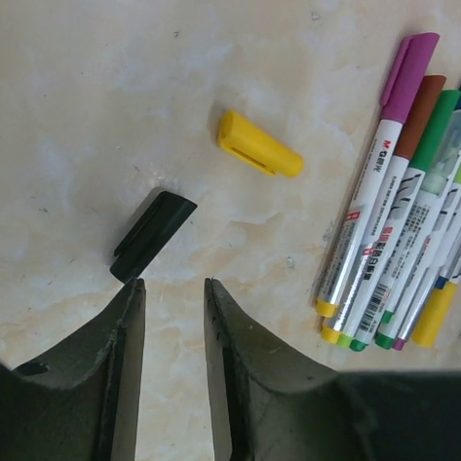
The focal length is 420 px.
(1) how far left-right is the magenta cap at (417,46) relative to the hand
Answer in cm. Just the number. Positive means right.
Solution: +11.1
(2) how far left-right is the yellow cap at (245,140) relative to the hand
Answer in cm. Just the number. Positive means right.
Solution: +2.8
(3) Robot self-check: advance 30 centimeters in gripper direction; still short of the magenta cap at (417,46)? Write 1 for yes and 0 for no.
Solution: 0
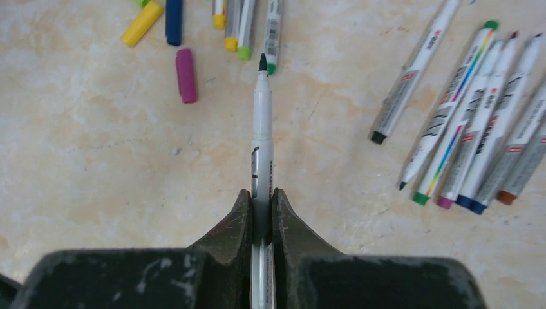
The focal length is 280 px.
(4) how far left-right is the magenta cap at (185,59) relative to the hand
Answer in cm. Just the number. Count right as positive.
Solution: -6.5
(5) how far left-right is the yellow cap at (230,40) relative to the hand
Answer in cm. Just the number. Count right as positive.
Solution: -2.9
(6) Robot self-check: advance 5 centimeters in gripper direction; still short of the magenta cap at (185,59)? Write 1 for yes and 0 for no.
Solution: 1
